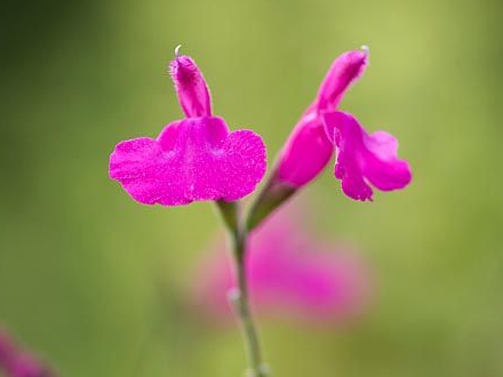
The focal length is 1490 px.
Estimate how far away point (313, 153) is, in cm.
23.8
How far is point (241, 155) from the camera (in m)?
0.218
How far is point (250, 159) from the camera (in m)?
0.217
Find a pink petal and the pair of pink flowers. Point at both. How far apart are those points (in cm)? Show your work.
Pink petal: at (190, 163), depth ≈ 22.2 cm
Pair of pink flowers: at (244, 151), depth ≈ 21.8 cm
Offset across the image ≈ 0.8 cm
Depth offset = 22.2 − 21.8 = 0.4 cm
Distance = √(offset across the image² + depth offset²) = √(0.8² + 0.4²) = 0.9 cm
